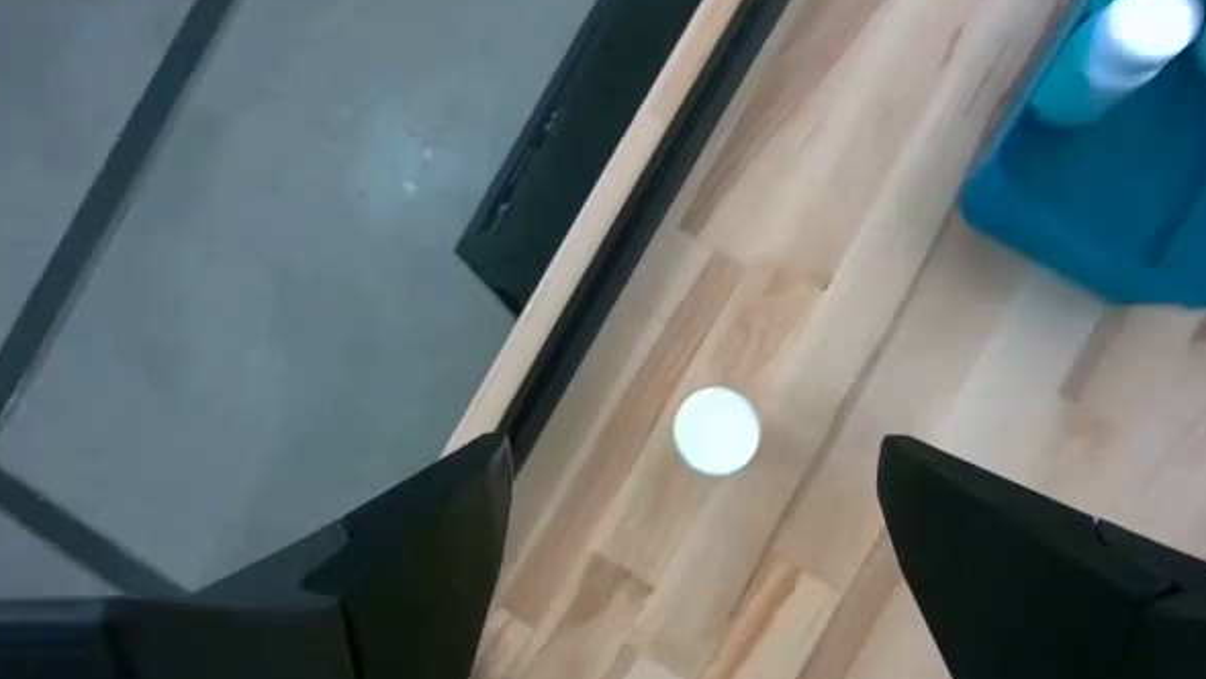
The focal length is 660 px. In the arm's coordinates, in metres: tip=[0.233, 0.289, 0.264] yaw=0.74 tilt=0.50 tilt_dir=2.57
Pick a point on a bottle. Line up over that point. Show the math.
Bottle: pixel (1125, 43)
Going straight down, the gripper lands at: (721, 446)
Offset right in the image: about 0.179 m
Offset up in the image: about 0.171 m
Image right, in the arm's axes = (cos(yaw), sin(yaw)) = (cos(0.74), sin(0.74)) = (0.738, 0.674)
Image up, in the arm's axes = (-sin(yaw), cos(yaw)) = (-0.674, 0.738)
Move = offset right * image right + offset up * image up = 0.179 * (0.738, 0.674) + 0.171 * (-0.674, 0.738) = (0.017, 0.247) m
Goal = tip + move = (0.233, 0.289) + (0.017, 0.247) = (0.250, 0.536) m
Distance to move = sqrt(0.017^2 + 0.247^2) = 0.248 m
Lined up before moving (within 0.02 m)? 0.248 >= 0.02, so no
